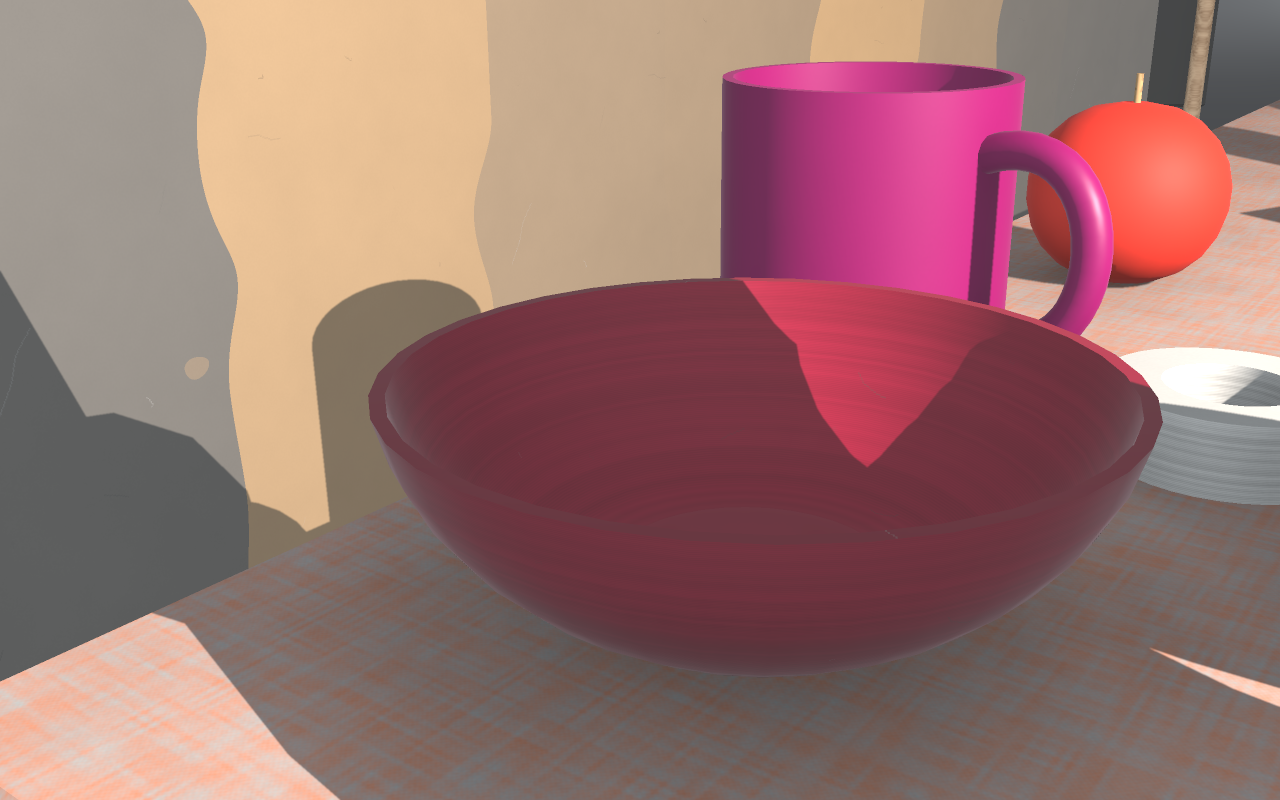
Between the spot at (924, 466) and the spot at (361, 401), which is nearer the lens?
The spot at (924, 466)
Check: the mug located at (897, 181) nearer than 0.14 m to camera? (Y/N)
N
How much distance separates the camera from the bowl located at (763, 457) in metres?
0.301 m
